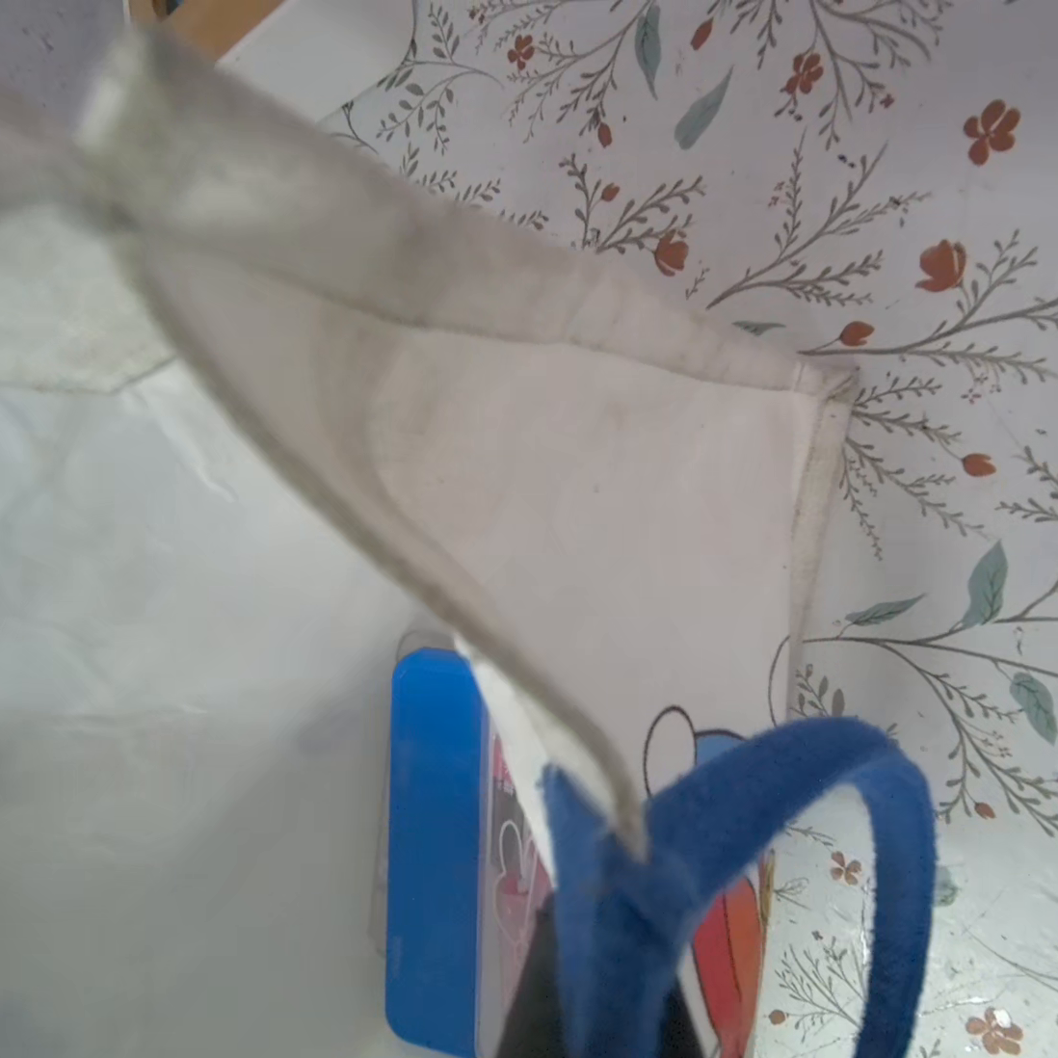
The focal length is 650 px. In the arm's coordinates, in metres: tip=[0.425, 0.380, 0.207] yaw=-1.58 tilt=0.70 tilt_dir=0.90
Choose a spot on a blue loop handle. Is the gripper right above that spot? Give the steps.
Blue loop handle: pixel (630, 909)
Spot straight below the gripper: (870, 688)
Offset right in the picture ≈ 0.013 m, ignoring height (the point only appears left of the landing spot because of the viewpoint)
Offset up in the picture ≈ 0.014 m, ignoring height (the point only appears below the landing spot because of the viewpoint)
Picture right, in the arm's axes = (cos(yaw), sin(yaw)) = (cos(-1.58), sin(-1.58)) = (-0.009, -1.000)
Picture up, in the arm's axes = (-sin(yaw), cos(yaw)) = (1.000, -0.009)
Move = offset right · picture right + offset up · picture up = 0.013 · (-0.009, -1.000) + 0.014 · (1.000, -0.009) = (0.014, -0.013) m
Target = tip + move = (0.425, 0.380) + (0.014, -0.013) = (0.439, 0.367) m
Distance to move = √(0.014² + (-0.013)²) = 0.019 m
Lined up (within 0.02 m)? 0.019 < 0.02, so yes
